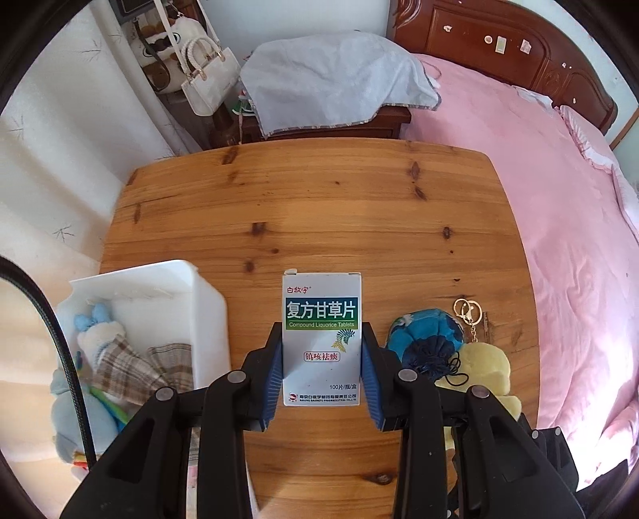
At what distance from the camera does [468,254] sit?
0.761 ft

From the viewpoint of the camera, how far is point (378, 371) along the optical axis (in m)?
0.083

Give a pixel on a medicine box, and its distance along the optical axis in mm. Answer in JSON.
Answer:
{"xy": [322, 339], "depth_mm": 108}

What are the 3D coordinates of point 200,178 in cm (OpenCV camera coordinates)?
(-15.1, -11.9, 27.6)

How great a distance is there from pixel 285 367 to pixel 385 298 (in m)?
0.139

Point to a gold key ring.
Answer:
(465, 309)

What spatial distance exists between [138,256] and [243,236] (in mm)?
151

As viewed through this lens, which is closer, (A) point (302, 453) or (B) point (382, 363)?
(B) point (382, 363)

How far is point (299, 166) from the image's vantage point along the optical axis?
10.60 inches

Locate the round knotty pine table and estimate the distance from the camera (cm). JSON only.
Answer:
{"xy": [319, 207], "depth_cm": 25.2}

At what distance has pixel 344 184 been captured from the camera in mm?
260

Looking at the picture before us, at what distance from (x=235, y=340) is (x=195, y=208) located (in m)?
0.164

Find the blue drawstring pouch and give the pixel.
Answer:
[427, 343]

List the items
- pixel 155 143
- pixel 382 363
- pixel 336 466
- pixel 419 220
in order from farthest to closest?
1. pixel 155 143
2. pixel 419 220
3. pixel 336 466
4. pixel 382 363

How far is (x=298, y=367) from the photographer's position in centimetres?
10.7

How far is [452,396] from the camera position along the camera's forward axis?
0.072 metres

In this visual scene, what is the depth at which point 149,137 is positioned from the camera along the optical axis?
0.496 metres

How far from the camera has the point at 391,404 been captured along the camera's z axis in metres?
0.069

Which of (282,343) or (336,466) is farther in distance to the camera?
(336,466)

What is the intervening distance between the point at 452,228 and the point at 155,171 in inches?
16.20

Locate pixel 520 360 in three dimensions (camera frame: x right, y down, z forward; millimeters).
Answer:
(224, 99, 189)
